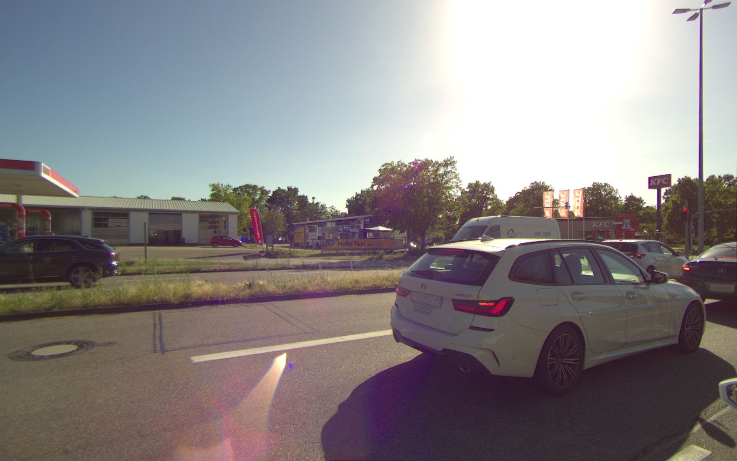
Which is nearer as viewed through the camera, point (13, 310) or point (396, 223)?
point (13, 310)

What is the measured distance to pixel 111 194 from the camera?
55032mm

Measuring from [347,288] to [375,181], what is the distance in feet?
72.9

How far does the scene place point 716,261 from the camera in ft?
25.3

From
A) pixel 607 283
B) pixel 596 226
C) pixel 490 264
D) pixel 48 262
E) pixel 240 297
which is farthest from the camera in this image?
pixel 596 226

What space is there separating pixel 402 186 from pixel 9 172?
28624mm

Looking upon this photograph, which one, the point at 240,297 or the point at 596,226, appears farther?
the point at 596,226

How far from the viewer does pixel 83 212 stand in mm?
46066

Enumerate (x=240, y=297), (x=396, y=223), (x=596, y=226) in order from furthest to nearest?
(x=596, y=226) → (x=396, y=223) → (x=240, y=297)

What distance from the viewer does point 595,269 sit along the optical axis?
429 centimetres

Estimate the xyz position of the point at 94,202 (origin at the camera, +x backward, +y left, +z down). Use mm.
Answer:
(-47092, 34467, -3666)

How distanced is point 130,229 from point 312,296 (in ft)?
163

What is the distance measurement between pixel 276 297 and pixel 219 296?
121 cm

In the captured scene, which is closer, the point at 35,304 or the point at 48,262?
the point at 35,304

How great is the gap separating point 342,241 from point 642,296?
3087 centimetres

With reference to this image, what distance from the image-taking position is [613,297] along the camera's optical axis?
413 centimetres

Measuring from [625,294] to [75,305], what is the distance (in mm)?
8625

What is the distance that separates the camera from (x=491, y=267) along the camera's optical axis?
3.52m

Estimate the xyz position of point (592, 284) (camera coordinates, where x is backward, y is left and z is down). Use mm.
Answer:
(-3980, -2324, 515)

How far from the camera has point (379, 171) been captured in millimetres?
33535

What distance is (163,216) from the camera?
166 ft

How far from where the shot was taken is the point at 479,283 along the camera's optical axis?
3.36 meters

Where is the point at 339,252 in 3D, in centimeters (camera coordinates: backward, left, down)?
(-3323, 275, 161)
